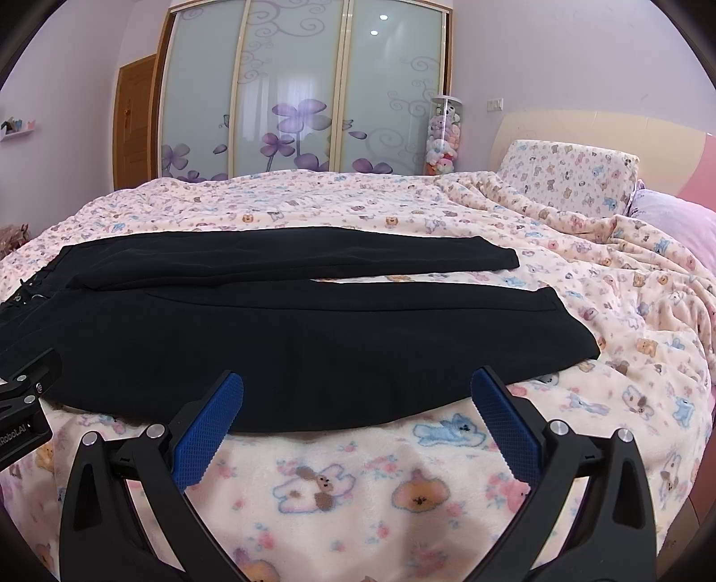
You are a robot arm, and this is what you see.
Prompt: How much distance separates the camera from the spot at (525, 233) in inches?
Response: About 20.9 in

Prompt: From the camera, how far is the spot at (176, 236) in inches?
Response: About 16.3 in

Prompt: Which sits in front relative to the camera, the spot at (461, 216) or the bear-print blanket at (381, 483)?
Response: The bear-print blanket at (381, 483)

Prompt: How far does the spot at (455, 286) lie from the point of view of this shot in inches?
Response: About 12.0 in

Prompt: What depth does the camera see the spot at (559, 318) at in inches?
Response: About 10.4 in

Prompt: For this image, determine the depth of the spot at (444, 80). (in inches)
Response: About 68.9 in

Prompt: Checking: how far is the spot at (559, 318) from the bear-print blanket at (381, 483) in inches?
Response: About 11.1 in

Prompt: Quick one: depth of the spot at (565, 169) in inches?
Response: About 26.5 in

